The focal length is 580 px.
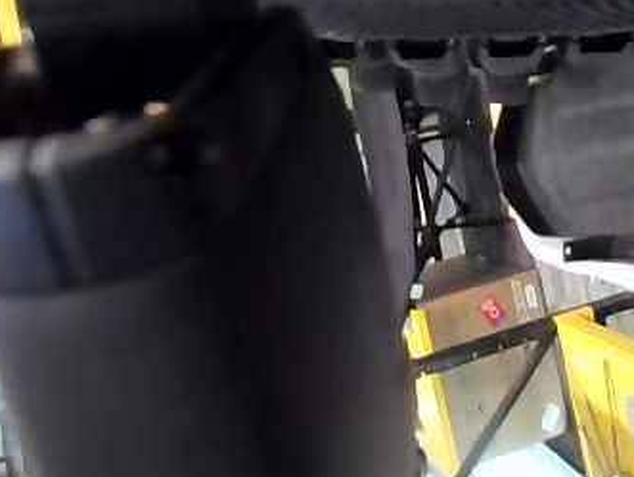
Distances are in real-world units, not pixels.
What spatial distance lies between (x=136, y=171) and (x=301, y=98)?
21mm

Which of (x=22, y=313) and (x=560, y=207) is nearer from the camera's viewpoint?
(x=22, y=313)

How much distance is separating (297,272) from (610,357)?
3.401ft

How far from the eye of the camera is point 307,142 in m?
0.061

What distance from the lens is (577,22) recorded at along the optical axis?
74 millimetres

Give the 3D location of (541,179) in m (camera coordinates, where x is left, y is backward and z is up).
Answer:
(-0.150, -0.371, 0.038)

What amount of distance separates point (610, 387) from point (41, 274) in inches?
42.81

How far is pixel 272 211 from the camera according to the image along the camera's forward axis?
0.185 feet

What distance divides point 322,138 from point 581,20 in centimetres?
4.2

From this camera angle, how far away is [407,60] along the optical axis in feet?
0.368

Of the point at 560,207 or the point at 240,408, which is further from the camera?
the point at 560,207

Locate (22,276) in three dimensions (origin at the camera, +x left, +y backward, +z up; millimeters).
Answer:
(22, -49, -3)

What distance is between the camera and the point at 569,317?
1.059 metres

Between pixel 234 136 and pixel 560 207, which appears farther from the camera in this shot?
pixel 560 207

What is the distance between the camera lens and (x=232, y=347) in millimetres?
55

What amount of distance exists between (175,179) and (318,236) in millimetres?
18

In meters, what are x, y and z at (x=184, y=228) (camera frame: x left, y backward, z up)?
(0.011, -0.050, 0.001)

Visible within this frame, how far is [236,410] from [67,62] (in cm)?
3.6

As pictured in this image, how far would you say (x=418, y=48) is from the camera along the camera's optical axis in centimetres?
10.8

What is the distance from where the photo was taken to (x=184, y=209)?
50mm

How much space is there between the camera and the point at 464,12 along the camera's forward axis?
7.0 cm
